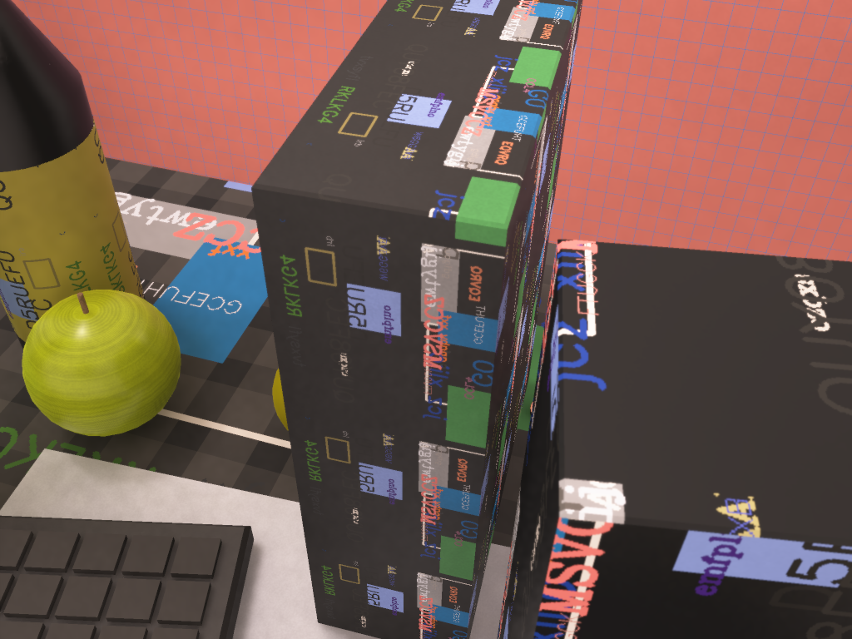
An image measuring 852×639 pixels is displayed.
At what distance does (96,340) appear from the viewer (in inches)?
13.93

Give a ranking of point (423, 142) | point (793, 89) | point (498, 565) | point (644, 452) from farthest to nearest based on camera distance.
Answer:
point (793, 89)
point (498, 565)
point (423, 142)
point (644, 452)

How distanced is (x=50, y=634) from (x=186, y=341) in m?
0.17

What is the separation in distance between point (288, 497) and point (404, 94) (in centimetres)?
21.1

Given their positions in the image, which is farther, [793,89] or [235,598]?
[793,89]

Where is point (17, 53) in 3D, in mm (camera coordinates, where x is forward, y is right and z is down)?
(330, -161, -105)

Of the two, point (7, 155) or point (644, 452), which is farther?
point (7, 155)

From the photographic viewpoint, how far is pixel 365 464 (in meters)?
0.25

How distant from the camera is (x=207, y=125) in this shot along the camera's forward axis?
754 millimetres

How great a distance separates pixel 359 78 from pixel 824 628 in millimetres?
167

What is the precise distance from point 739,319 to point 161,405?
11.23 inches

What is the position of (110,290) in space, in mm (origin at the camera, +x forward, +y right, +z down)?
(380, -143, -13)

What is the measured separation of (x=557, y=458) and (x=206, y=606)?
219mm

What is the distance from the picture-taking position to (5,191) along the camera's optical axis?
349 mm

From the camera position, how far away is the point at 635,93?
61.6 centimetres

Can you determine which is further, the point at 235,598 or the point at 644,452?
the point at 235,598

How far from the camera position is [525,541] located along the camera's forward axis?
0.20m

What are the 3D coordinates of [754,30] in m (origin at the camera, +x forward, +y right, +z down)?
(0.563, 0.220, -0.194)

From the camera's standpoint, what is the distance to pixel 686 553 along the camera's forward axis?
13.4cm

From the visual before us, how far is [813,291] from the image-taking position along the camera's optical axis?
6.69 inches

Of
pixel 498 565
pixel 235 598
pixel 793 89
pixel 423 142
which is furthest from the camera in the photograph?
pixel 793 89

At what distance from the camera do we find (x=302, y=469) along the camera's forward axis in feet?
0.84

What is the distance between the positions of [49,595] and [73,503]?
0.184 feet
